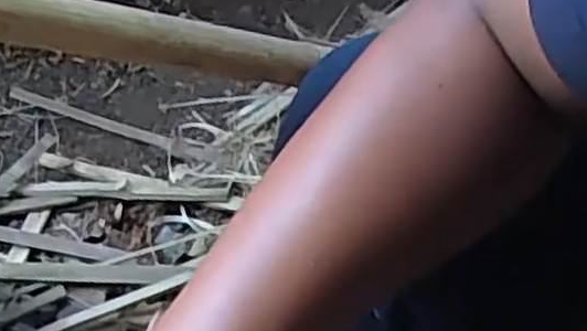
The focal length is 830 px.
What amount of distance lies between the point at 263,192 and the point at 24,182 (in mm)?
694

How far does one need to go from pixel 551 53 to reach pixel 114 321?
65.7 centimetres

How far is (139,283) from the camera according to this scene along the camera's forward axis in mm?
908

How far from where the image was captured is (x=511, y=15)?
0.343 metres

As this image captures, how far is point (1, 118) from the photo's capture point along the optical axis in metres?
1.088

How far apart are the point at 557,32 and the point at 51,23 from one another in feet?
1.438

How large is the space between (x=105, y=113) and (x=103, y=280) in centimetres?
27.2

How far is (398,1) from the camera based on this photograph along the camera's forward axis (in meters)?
1.184

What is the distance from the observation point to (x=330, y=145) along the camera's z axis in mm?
354

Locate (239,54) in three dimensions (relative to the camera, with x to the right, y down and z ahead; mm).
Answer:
(-52, -104, 786)

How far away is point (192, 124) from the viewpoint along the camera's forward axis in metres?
1.061

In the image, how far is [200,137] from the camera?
3.455ft

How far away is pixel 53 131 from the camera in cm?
107.4

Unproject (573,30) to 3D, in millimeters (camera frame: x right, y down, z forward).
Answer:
(97, -48, 316)

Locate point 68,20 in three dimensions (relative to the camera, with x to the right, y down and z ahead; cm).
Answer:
(-18.2, -11.8, 65.5)

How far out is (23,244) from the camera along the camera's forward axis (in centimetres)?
93.9
